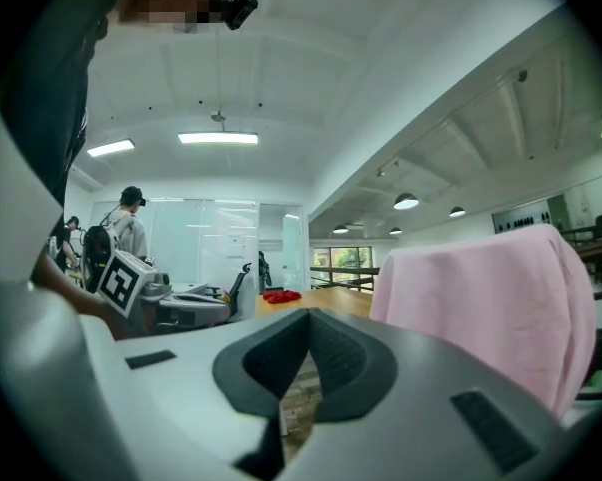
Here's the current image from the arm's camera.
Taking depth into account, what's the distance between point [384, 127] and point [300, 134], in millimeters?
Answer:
2098 mm
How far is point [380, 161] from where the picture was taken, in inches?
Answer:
58.6 in
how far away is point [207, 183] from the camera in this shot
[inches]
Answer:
116.0 in
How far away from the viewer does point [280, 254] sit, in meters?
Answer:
3.530 m
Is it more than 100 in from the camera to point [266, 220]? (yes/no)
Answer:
yes
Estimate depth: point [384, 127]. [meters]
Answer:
1.200 m
